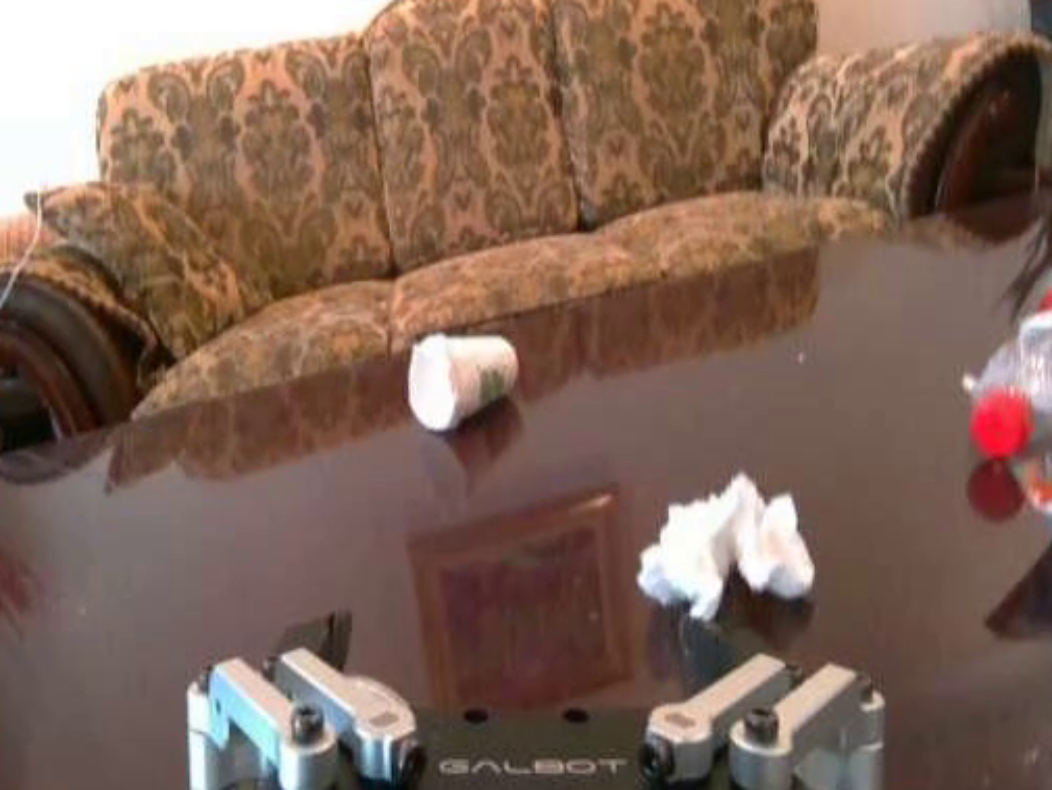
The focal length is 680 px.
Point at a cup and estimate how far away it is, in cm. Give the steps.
Location: (461, 376)
Edges: (409, 382), (515, 382)
Size in pixels = 515 − 409 = 106 px
True size ≈ 10.9 cm
Distance = focal length × true size ÷ size in pixels = 680 × 10.9 ÷ 106 = 69.9 cm
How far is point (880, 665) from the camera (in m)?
0.309
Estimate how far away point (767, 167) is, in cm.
183.2
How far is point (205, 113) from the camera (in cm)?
175.2
